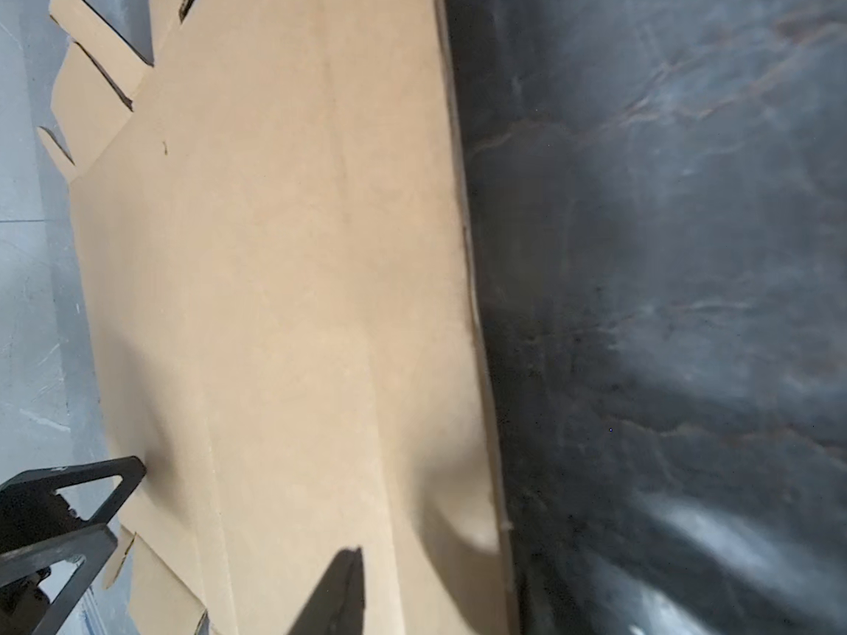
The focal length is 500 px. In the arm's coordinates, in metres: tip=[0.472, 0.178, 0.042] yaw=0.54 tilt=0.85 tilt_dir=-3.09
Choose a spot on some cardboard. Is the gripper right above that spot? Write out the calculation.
Cardboard: at (267, 196)
Spot straight below the gripper: (521, 516)
Offset right in the picture ≈ -0.074 m
Offset up in the picture ≈ 0.071 m
Picture right, in the arm's axes = (cos(yaw), sin(yaw)) = (cos(0.54), sin(0.54)) = (0.858, 0.514)
Picture up, in the arm's axes = (-sin(yaw), cos(yaw)) = (-0.514, 0.858)
Move = offset right · picture right + offset up · picture up = -0.074 · (0.858, 0.514) + 0.071 · (-0.514, 0.858) = (-0.100, 0.023) m
Goal = tip + move = (0.472, 0.178) + (-0.100, 0.023) = (0.372, 0.201) m
Distance to move = √((-0.100)² + 0.023²) = 0.103 m
Lined up (within 0.02 m)? 0.103 ≥ 0.02, so no
